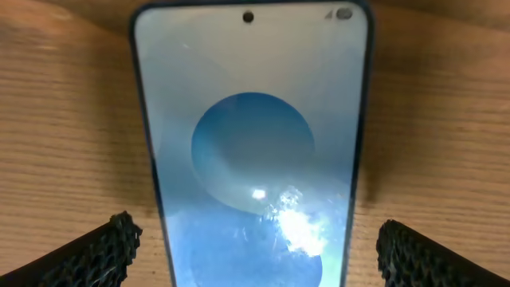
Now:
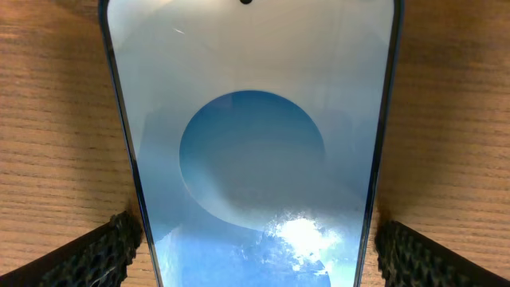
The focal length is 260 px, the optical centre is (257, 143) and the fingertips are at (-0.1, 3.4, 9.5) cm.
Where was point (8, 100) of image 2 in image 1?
[45, 101]
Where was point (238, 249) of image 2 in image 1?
[240, 232]
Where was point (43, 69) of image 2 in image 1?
[76, 76]
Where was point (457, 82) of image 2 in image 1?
[423, 87]
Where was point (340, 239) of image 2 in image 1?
[329, 221]
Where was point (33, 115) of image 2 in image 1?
[65, 115]
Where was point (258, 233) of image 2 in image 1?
[258, 216]
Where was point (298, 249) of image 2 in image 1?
[292, 232]
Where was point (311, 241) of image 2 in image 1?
[304, 224]
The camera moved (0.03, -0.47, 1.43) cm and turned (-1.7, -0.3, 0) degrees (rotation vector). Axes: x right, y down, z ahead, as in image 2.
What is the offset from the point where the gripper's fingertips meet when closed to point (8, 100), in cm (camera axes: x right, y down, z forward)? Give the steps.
Same point in image 1: (45, 101)
Lens distortion: small
Without the rotation = (45, 101) rotated by (1.7, 0.3, 0) degrees = (46, 93)
Parallax in x = 46 − 8 = 38 px
Pixels from centre = 46 − 257 = -211 px
Depth = (focal length × move right − pixels from centre × move ahead) / parallax = (260 × 0.03 − (-211) × 1.43) / 38 = (7.8 − (-301.73)) / 38 = 309.53 / 38 = 8.1 cm
Right of the camera = (x − centre x) × depth / focal length = (8 − 257) × 8.1 / 260 = -7.8 cm
Down from the camera = (y − centre y) × depth / focal length = (100 − 143) × 8.1 / 260 = -1.3 cm
Offset = (right, down, depth) − fingertips = (-7.8, -1.3, 8.1) − (-0.1, 3.4, 9.5) = (-7.7, -4.7, -1.4) cm
Would closing now pinch that exact spot? no
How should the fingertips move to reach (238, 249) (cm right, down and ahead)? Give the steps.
Same point in image 1: (240, 232)
Lens distortion: small
Without the rotation = (240, 232) rotated by (1.7, 0.3, 0) degrees = (242, 223)
Parallax in y = 223 − 249 = -26 px
Pixels from centre = 223 − 143 = 80 px
Depth = (focal length × move down − pixels from centre × move ahead) / parallax = (260 × (-0.47) − 80 × 1.43) / (-26) = (-122.2 − 114.4) / (-26) = -236.6 / (-26) = 9.1 cm
Right of the camera = (x − centre x) × depth / focal length = (238 − 257) × 9.1 / 260 = -0.7 cm
Down from the camera = (y − centre y) × depth / focal length = (249 − 143) × 9.1 / 260 = 3.7 cm
Offset = (right, down, depth) − fingertips = (-0.7, 3.7, 9.1) − (-0.1, 3.4, 9.5) = (-0.6, 0.3, -0.4) cm
Would closing now pinch that exact spot? yes
